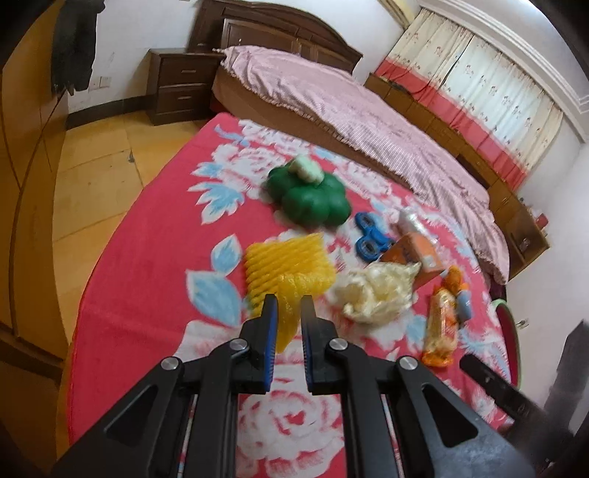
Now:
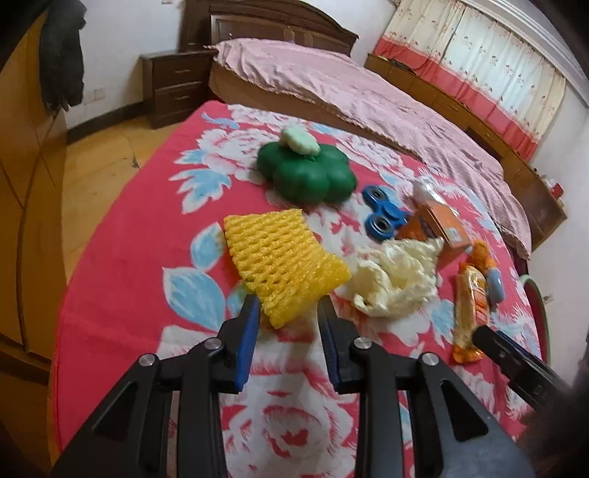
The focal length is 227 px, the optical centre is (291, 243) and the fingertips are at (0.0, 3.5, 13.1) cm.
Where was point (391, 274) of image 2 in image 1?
[375, 290]
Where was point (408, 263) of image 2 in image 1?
[389, 282]
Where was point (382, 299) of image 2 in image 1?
[367, 309]
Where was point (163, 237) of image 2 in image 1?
[185, 243]
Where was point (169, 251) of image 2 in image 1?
[191, 256]
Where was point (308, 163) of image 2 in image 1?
[313, 190]
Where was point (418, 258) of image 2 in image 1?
[397, 278]
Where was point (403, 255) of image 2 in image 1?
[385, 275]
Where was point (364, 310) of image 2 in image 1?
[350, 316]
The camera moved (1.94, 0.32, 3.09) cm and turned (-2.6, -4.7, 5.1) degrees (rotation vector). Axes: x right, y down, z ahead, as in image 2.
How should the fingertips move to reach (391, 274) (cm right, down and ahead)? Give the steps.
Same point in image 1: (375, 290)
Lens distortion: small
Without the rotation = (375, 290) rotated by (2.6, 4.7, -5.1) degrees = (400, 272)
Shift in x = 400 - 391 = 9 px, too small to triangulate
Depth by eye ≈ 12.6 cm
Right of the camera ≈ 6.0 cm
Down from the camera ≈ 1.9 cm
Offset = (right, down, depth) - fingertips = (6.0, 1.9, 12.6) - (0.0, 3.5, 13.1) = (6.0, -1.6, -0.5) cm
Is that point where the fingertips would close? no
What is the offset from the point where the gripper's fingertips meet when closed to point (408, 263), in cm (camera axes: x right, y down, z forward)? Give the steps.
Same point in image 1: (389, 282)
Lens distortion: too large to triangulate
Depth by eye ≈ 12.8 cm
Right of the camera ≈ 7.3 cm
Down from the camera ≈ 1.2 cm
Offset = (right, down, depth) - fingertips = (7.3, 1.2, 12.8) - (0.0, 3.5, 13.1) = (7.3, -2.3, -0.3) cm
Is that point where the fingertips would close? no
